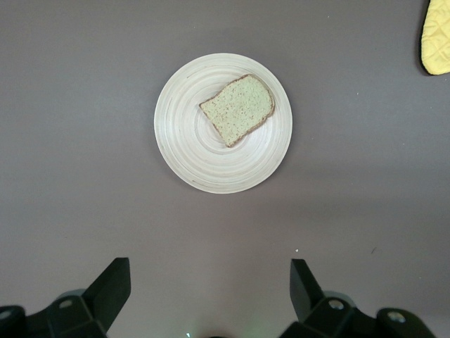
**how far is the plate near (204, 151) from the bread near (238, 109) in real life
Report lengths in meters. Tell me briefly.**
Approximately 0.122m.

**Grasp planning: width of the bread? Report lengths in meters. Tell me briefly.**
I'd estimate 0.144m.

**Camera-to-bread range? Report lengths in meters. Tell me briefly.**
0.591m.

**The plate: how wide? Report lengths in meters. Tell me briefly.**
Roughly 0.298m.

